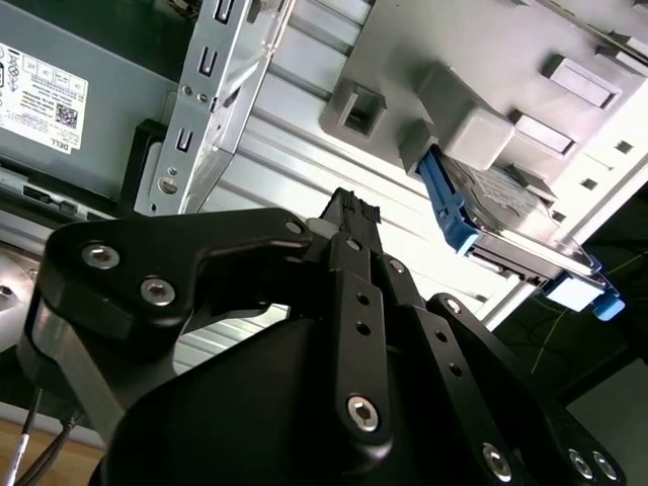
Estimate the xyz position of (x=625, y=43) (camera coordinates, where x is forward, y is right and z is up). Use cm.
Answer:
(28.2, 21.5, 14.1)

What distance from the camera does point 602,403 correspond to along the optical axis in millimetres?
1637

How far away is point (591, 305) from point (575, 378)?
1.791 m

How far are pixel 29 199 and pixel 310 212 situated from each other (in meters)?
0.238

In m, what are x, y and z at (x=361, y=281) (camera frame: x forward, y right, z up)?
(0.101, 0.010, -0.010)

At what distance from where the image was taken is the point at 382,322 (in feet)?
0.292

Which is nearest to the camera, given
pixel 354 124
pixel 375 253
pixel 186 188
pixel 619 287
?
pixel 375 253

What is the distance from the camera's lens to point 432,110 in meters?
0.276

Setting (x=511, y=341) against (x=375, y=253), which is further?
(x=511, y=341)

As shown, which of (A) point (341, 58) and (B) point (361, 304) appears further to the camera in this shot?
(A) point (341, 58)

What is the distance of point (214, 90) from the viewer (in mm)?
173

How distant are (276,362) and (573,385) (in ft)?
6.761

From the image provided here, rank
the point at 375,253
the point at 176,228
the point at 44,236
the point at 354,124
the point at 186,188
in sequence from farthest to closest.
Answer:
1. the point at 44,236
2. the point at 354,124
3. the point at 186,188
4. the point at 375,253
5. the point at 176,228

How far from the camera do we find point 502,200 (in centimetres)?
27.0

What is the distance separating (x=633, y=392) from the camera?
1.544 meters

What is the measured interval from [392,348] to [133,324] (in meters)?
0.057

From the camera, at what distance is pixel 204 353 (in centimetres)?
51.8

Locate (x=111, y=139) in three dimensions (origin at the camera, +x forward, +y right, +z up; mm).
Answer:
(203, -107, 52)

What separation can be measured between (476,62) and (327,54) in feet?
0.387

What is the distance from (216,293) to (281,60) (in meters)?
0.279

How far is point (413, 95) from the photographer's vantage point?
331 millimetres

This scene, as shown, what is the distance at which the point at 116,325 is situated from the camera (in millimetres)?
67

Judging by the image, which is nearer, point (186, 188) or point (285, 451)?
point (285, 451)
